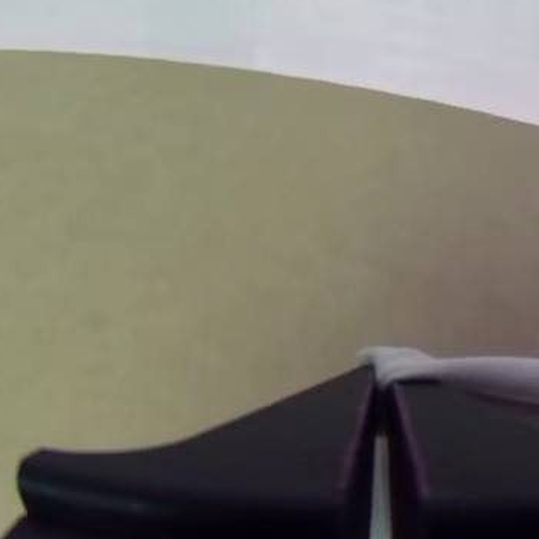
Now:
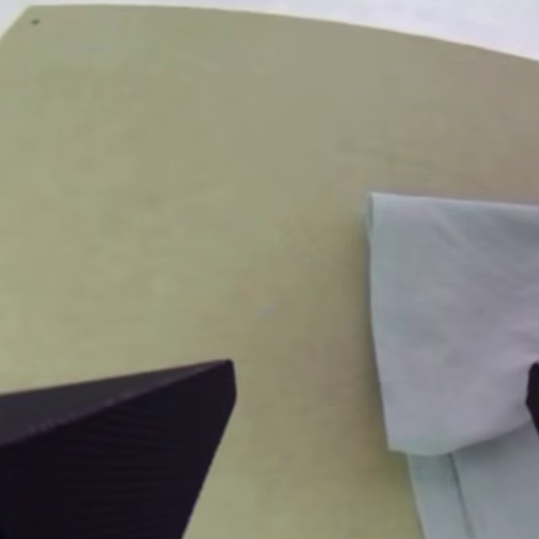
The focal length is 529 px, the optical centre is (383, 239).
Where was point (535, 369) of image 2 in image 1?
on the gripper
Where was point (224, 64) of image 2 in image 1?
[191, 135]
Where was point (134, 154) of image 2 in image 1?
[74, 258]
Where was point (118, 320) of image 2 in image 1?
hidden
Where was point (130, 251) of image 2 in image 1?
[65, 397]
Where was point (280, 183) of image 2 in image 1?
[255, 307]
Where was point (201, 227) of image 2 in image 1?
[154, 369]
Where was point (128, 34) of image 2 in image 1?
[81, 90]
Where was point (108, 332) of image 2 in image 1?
hidden
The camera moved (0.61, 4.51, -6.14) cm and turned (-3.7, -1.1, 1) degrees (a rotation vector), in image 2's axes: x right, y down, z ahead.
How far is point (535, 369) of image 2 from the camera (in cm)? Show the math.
In image 1: it moves with the camera, so can't triangulate
Depth ~ 10.4 cm
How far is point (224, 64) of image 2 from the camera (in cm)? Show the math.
In image 1: (191, 135)
Lens distortion: too large to triangulate
Depth ~ 32.7 cm
